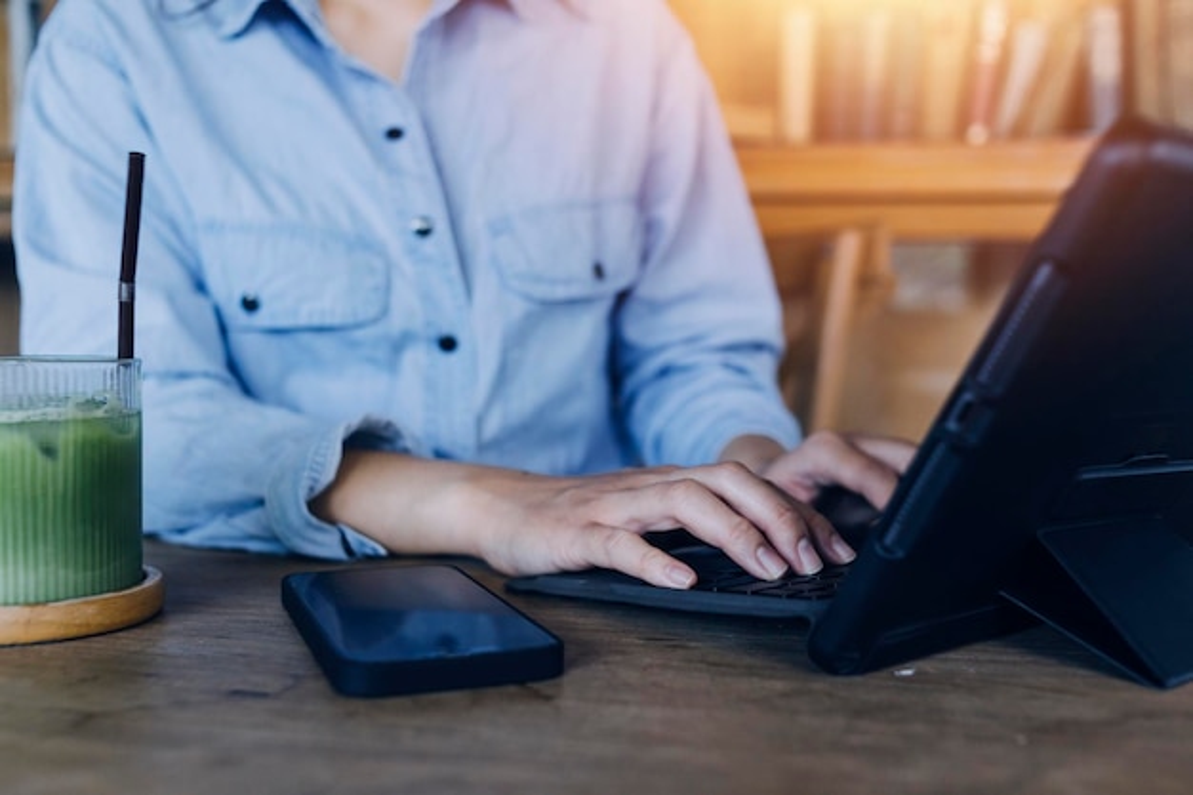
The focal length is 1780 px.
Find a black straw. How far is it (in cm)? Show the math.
Location: (130, 252)
Edge pixels: (124, 357), (136, 153)
Size in pixels = √((136 - 124)² + (357 - 153)²) = 204 px
Actual size ≈ 8.1 cm
Distance = focal length · actual size / size in pixels = 1780 · 8.1 / 204 = 70.7 cm
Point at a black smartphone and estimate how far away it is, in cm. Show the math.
Location: (416, 631)
Edge pixels: (286, 611), (563, 654)
Size in pixels = √((563 - 286)² + (654 - 611)²) = 280 px
Actual size ≈ 10.1 cm
Distance = focal length · actual size / size in pixels = 1780 · 10.1 / 280 = 64.2 cm
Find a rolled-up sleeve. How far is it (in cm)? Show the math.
Location: (700, 290)
Edge pixels: (685, 39), (704, 462)
Size in pixels = √((704 - 685)² + (462 - 39)²) = 423 px
Actual size ≈ 29.2 cm
Distance = focal length · actual size / size in pixels = 1780 · 29.2 / 423 = 122.9 cm
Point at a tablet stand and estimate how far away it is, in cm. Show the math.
Location: (1117, 593)
Edge pixels: (1039, 544), (1192, 641)
Size in pixels = √((1192 - 1039)² + (641 - 544)²) = 181 px
Actual size ≈ 6.7 cm
Distance = focal length · actual size / size in pixels = 1780 · 6.7 / 181 = 65.9 cm
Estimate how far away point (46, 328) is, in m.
0.955
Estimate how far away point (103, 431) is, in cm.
69.8
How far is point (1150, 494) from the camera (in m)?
0.680
